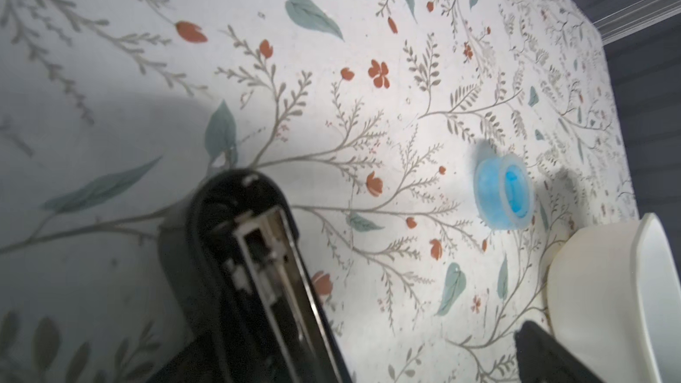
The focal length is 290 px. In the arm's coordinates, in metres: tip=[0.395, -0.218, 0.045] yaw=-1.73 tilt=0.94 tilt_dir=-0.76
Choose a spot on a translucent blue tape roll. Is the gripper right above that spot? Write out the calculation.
Translucent blue tape roll: at (506, 194)
Going straight down, the gripper lands at: (317, 322)
Error right in the image ≈ 0.127 m
Error up in the image ≈ 0.061 m
Image right, in the arm's axes = (cos(yaw), sin(yaw)) = (cos(-1.73), sin(-1.73)) = (-0.159, -0.987)
Image up, in the arm's axes = (-sin(yaw), cos(yaw)) = (0.987, -0.159)
Move = error right * image right + error up * image up = 0.127 * (-0.159, -0.987) + 0.061 * (0.987, -0.159) = (0.040, -0.135) m
Goal = tip + move = (0.395, -0.218) + (0.040, -0.135) = (0.435, -0.353) m
Distance to move = sqrt(0.040^2 + (-0.135)^2) = 0.141 m
Lined up (within 0.02 m)? 0.141 >= 0.02, so no
